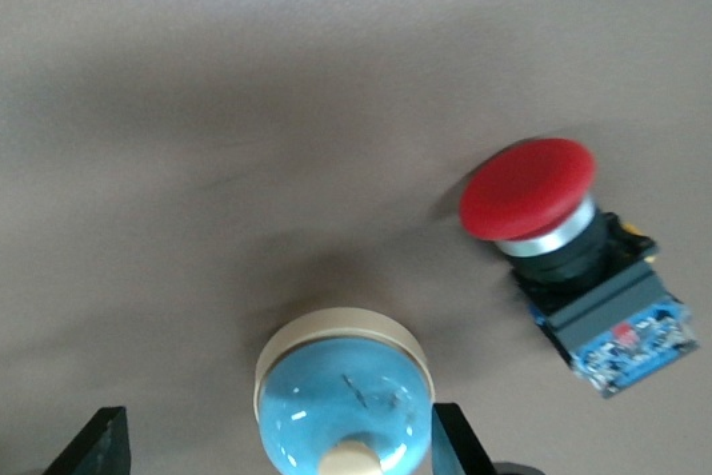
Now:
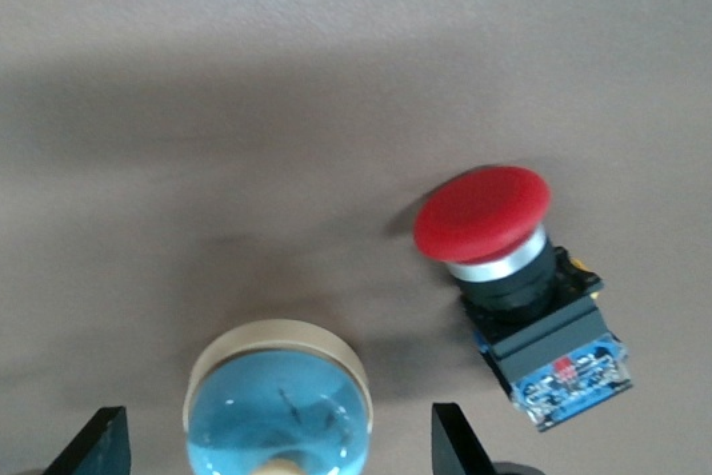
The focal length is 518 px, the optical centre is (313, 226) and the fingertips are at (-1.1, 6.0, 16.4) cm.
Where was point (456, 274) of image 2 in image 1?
[506, 250]
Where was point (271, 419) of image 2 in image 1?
[338, 404]
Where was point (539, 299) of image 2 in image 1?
[592, 268]
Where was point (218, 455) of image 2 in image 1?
[290, 440]
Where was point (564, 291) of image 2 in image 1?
[618, 257]
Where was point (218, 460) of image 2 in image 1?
[290, 445]
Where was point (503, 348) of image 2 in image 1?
[559, 319]
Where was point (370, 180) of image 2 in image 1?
[411, 165]
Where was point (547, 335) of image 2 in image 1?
[603, 303]
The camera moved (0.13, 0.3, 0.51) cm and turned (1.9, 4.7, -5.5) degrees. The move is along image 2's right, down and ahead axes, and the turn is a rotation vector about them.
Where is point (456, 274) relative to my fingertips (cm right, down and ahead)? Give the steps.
In image 1: (506, 250)
Lens distortion: small
With the camera's turn undone = (506, 250) rotated by (-1.9, -4.7, 5.5) degrees = (456, 282)
Parallax in y = 282 - 274 = 8 px, too small to triangulate
Depth by eye ≈ 14.7 cm
Right of the camera = (x - centre x) · depth / focal length = (456 - 313) · 14.7 / 518 = 4.1 cm
Down from the camera = (y - centre y) · depth / focal length = (274 - 226) · 14.7 / 518 = 1.4 cm
Offset = (right, down, depth) - fingertips = (4.1, 1.4, 14.7) - (-1.1, 6.0, 16.4) = (5.2, -4.6, -1.7) cm
Between the fingers? no
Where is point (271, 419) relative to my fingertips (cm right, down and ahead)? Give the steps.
In image 1: (338, 404)
Lens distortion: small
With the camera's turn undone = (338, 404) rotated by (-1.9, -4.7, 5.5) degrees = (277, 423)
Parallax in x = 277 - 271 = 6 px, too small to triangulate
Depth by eye ≈ 15.1 cm
Right of the camera = (x - centre x) · depth / focal length = (271 - 313) · 15.1 / 518 = -1.2 cm
Down from the camera = (y - centre y) · depth / focal length = (419 - 226) · 15.1 / 518 = 5.6 cm
Offset = (right, down, depth) - fingertips = (-1.2, 5.6, 15.1) - (-1.1, 6.0, 16.4) = (-0.1, -0.4, -1.3) cm
Between the fingers? yes
